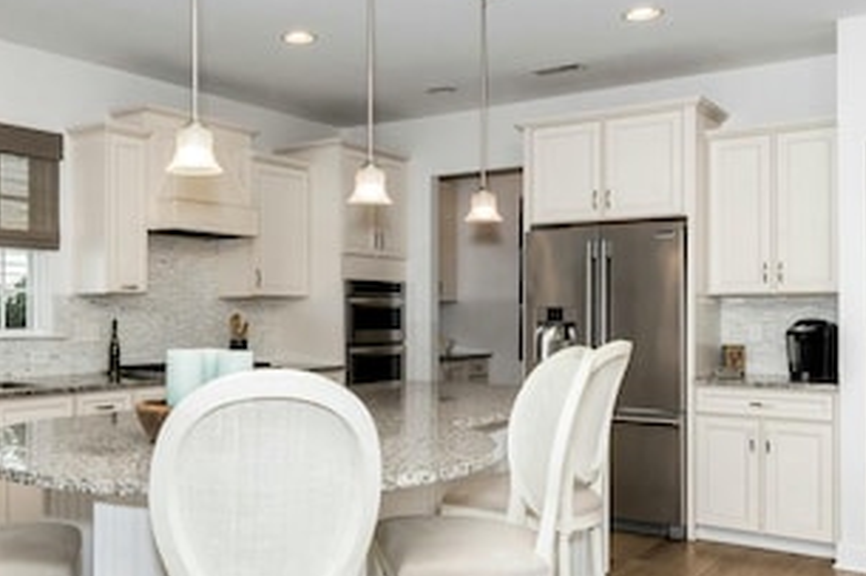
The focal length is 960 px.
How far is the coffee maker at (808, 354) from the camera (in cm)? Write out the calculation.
Edge pixels: (811, 317), (811, 384)
Actual span ≈ 34.3 cm
Span in the image = 384 - 317 = 67 px
Depth = focal length · actual span / span in the image = 960 · 34.3 / 67 = 491.5 cm
